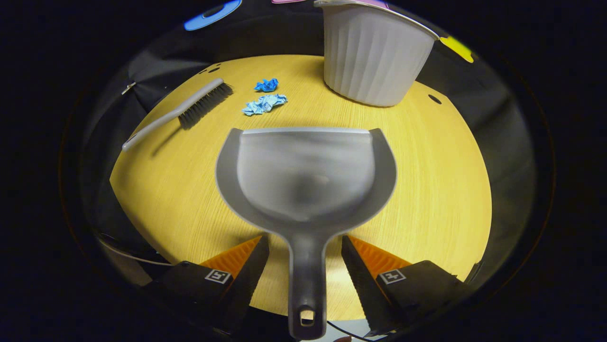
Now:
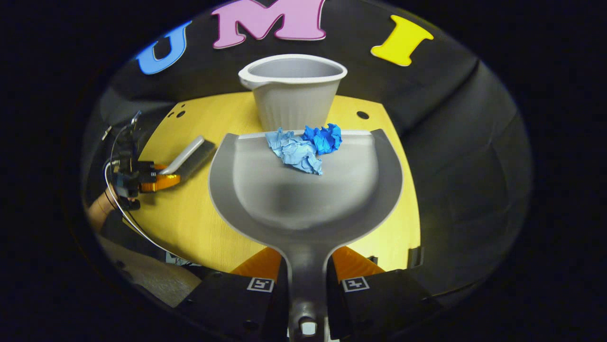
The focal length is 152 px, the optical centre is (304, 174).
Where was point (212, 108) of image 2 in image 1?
[249, 64]
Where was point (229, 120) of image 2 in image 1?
[271, 71]
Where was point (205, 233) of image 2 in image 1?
[189, 182]
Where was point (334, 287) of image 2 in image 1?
on the gripper
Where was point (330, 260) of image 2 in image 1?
on the gripper
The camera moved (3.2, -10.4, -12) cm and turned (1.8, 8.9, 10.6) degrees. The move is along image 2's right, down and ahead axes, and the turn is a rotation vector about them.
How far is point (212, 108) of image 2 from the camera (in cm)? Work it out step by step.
In image 1: (249, 64)
Lens distortion: too large to triangulate
Depth: about 49.9 cm
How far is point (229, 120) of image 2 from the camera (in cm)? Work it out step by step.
In image 1: (271, 71)
Lens distortion: too large to triangulate
Depth: about 45.9 cm
